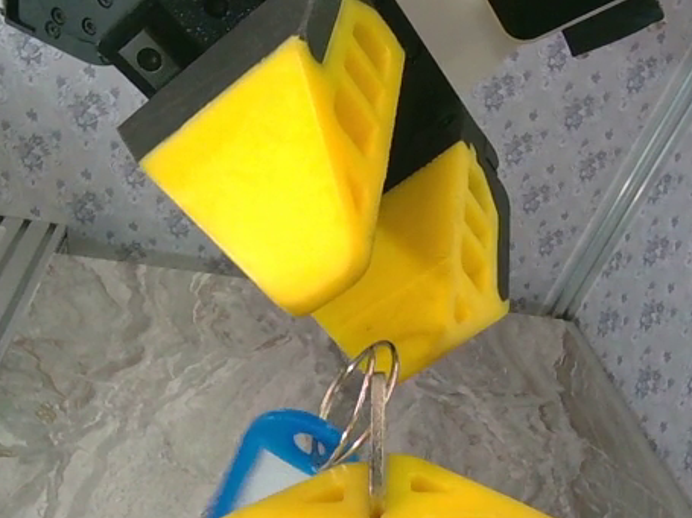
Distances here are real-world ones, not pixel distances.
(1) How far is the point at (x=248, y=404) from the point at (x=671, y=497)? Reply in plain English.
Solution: I'd say 48.2 cm.
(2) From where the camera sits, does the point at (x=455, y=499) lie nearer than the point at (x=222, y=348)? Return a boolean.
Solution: True
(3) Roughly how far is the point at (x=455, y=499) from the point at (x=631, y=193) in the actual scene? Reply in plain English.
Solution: 84.3 cm
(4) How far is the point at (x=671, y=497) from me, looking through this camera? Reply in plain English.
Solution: The camera is 64.7 cm from the point at (x=671, y=497).
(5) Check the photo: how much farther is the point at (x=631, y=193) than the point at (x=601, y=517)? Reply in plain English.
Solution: 21.7 cm behind.
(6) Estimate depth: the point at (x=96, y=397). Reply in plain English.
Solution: I'd estimate 56.5 cm.
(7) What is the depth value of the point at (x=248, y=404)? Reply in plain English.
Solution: The camera is 60.4 cm from the point at (x=248, y=404).
